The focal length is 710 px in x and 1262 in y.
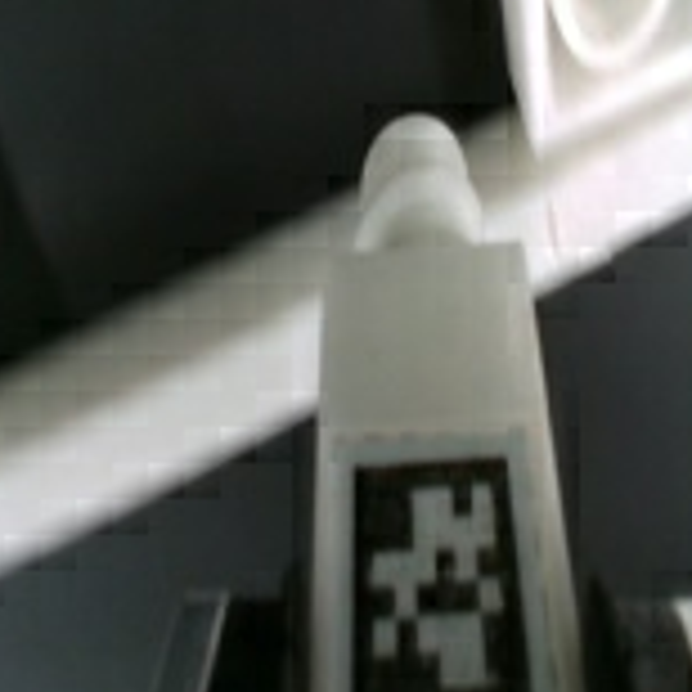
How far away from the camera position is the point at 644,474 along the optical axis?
28.0 centimetres

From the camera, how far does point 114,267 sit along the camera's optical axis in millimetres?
238

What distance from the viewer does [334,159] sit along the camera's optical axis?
0.228 meters

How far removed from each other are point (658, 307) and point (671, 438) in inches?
1.53

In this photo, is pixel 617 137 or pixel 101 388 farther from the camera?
pixel 101 388

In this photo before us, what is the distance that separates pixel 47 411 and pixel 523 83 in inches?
6.24

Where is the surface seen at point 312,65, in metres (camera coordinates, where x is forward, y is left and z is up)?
(0.217, 0.010, 0.049)

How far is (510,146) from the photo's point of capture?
8.54 inches

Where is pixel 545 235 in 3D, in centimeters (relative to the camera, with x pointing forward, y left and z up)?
(20.9, -6.0, 1.9)

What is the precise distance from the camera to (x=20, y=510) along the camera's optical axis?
233 mm

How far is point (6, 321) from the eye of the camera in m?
0.243

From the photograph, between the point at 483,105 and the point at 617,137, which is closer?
the point at 617,137

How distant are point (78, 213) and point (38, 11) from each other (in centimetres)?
3.8

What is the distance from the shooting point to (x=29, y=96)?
0.712 feet

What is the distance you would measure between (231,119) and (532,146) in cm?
9.2

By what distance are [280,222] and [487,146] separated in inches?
2.71

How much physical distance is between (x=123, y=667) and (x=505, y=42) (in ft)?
0.677

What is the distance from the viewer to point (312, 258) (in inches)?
8.86

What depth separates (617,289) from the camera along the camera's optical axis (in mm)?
249

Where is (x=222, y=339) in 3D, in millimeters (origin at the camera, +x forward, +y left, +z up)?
(221, 38, 1)

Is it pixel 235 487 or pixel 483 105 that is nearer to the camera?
pixel 483 105

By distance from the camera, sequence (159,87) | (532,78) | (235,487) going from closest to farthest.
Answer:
1. (532,78)
2. (159,87)
3. (235,487)

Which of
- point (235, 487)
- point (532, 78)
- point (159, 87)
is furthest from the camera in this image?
point (235, 487)
